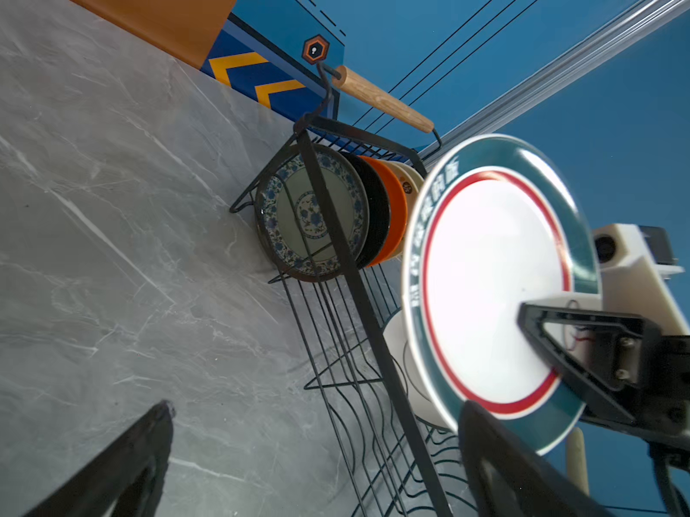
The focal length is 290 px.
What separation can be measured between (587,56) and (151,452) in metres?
0.87

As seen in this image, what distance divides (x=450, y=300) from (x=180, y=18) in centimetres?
46.4

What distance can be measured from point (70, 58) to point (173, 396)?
331 millimetres

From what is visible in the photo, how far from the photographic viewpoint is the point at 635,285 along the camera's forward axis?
24.2cm

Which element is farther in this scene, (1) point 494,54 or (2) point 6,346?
(1) point 494,54

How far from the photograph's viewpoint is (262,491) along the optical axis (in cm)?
27.2

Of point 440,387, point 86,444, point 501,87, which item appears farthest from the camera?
point 501,87

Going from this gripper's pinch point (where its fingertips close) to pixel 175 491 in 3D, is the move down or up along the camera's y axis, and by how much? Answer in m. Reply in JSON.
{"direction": "down", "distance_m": 0.124}

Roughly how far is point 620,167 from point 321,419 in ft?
2.27

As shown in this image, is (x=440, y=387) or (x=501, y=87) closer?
(x=440, y=387)

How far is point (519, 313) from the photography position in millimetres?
210

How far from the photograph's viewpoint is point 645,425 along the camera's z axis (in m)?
0.19

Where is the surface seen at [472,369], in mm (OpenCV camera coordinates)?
(75, 62, 184)

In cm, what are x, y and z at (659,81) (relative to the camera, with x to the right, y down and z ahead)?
(56.2, -29.9, 57.9)

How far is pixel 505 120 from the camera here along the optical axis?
72.0cm

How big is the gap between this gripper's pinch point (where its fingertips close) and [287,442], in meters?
0.26

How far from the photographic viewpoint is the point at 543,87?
666 millimetres

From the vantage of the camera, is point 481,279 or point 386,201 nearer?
point 481,279

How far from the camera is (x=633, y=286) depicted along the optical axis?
0.24 m

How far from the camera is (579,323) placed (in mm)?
213

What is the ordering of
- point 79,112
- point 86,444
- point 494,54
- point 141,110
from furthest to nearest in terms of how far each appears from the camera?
point 494,54
point 141,110
point 79,112
point 86,444

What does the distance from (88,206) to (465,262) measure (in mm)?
311

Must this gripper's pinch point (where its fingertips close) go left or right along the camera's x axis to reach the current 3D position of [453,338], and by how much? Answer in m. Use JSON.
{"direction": "right", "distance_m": 0.073}

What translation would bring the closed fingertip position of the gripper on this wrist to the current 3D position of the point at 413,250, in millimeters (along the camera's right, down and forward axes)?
(45, -53, 63)

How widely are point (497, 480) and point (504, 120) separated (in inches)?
31.42

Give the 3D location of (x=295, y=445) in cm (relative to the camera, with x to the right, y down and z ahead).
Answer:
(-5.6, 18.9, 31.4)

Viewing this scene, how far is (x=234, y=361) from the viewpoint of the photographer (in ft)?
0.96
